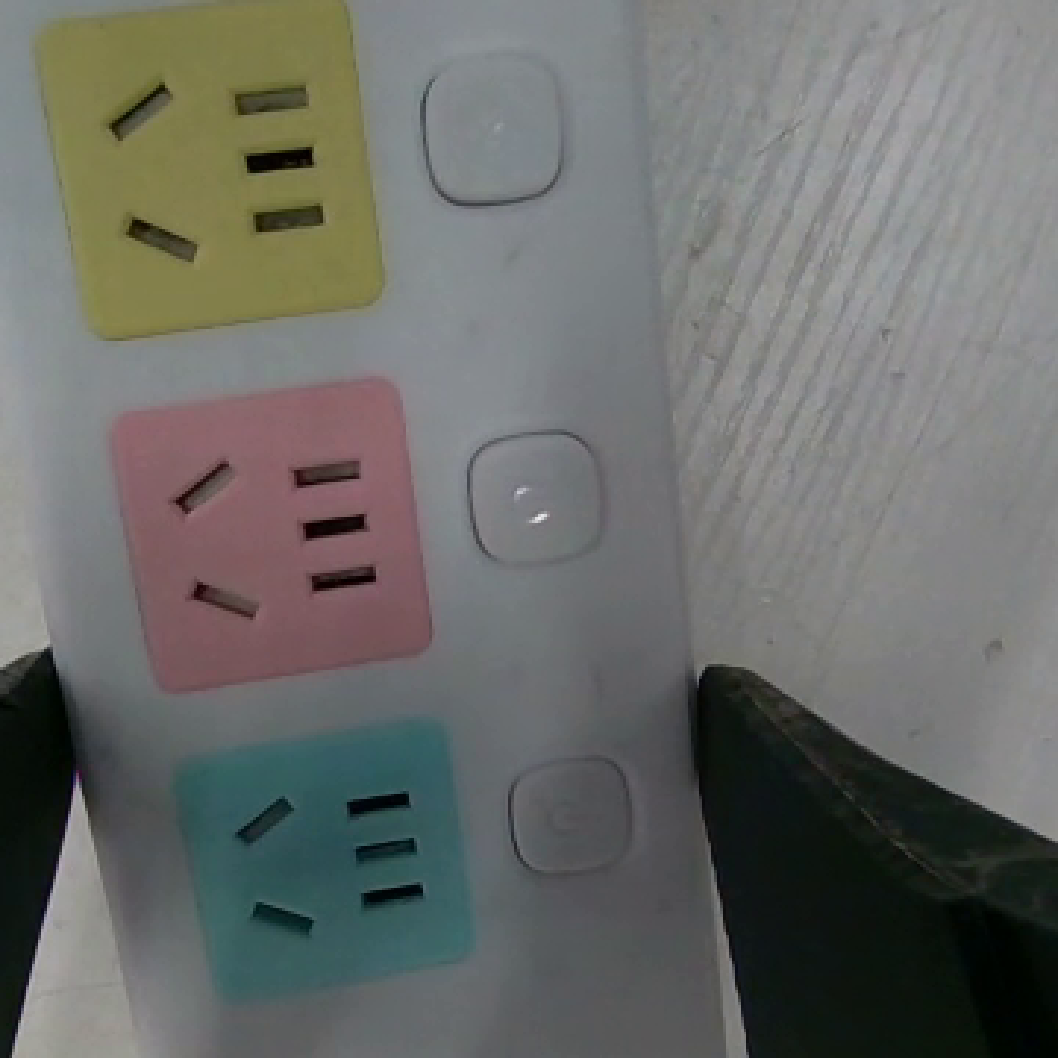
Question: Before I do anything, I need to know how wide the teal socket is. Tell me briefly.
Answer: I'd put it at 0.033 m.

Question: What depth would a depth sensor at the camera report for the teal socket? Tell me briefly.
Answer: That's 0.142 m.

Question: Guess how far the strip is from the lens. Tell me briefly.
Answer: The strip sits about 0.131 m away.

